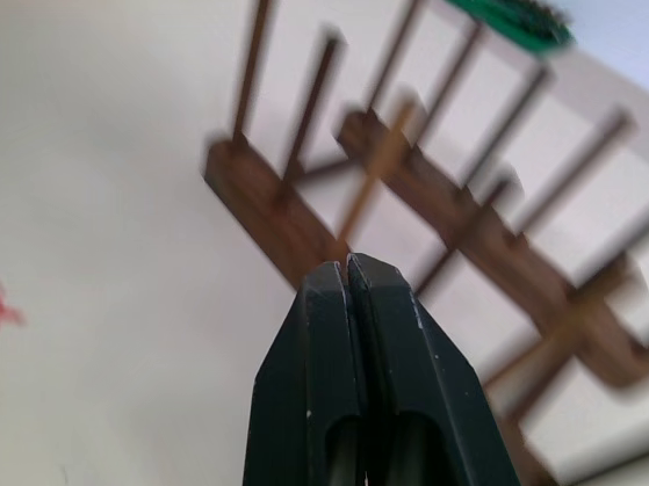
Q: What is the depth value of the spot at pixel (437, 370)? Answer in cm. Just the number.
A: 6
Q: What is the depth value of the spot at pixel (273, 292)? Answer in cm. Just the number.
A: 21
Q: is the spot at pixel (415, 143) more distant from the lens than the spot at pixel (262, 175)
A: yes
Q: Estimate how far from the lens the spot at pixel (72, 436) is. Answer in cm. Just the number.
A: 14
Q: What's the depth of the spot at pixel (433, 216) in this frame? Answer in cm. Just the number.
A: 26
Q: Using depth, how far is the spot at pixel (262, 175) from the spot at pixel (415, 143)? Answer in cm. Just the number.
A: 10
Q: Report the depth value at the spot at pixel (500, 26). Answer in cm. Just the number.
A: 55
